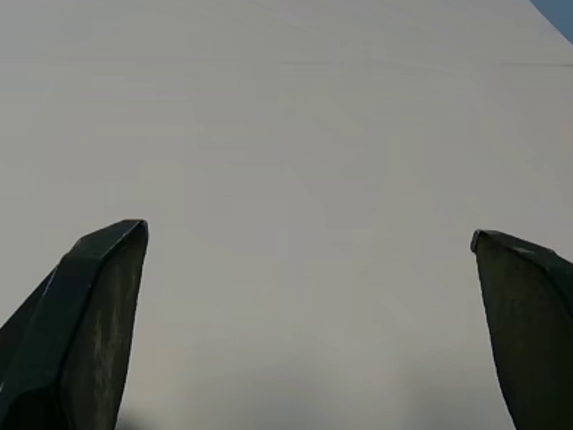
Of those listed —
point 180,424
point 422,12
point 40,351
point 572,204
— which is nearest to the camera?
point 40,351

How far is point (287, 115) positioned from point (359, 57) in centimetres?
8.0

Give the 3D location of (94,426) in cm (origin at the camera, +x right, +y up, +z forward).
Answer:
(-2.8, -3.1, 8.3)

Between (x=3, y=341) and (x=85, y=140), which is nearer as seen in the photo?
(x=3, y=341)

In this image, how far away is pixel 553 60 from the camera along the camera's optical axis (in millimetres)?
374

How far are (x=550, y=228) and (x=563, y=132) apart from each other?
0.259 ft

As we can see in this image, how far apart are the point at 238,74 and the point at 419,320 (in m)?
0.19

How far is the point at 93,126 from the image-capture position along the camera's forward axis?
305 mm

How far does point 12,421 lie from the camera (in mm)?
66

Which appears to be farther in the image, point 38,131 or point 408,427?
point 38,131

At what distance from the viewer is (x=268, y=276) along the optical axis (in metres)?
0.24

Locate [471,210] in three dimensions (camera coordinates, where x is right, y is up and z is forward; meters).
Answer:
(0.086, 0.002, 0.272)

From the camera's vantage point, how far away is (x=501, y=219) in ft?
0.88

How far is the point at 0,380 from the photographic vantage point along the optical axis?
70 mm

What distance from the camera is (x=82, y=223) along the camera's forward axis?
0.26 meters

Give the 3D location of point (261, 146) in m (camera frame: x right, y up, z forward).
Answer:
(-0.013, 0.036, 0.299)

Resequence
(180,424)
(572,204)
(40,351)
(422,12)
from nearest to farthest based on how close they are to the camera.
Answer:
(40,351), (180,424), (572,204), (422,12)

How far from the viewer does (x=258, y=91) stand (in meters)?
0.34

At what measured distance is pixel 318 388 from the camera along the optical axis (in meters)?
0.21

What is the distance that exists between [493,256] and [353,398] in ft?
0.35

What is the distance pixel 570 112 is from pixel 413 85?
3.53 inches

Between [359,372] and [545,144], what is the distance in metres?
0.18

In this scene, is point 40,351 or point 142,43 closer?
point 40,351
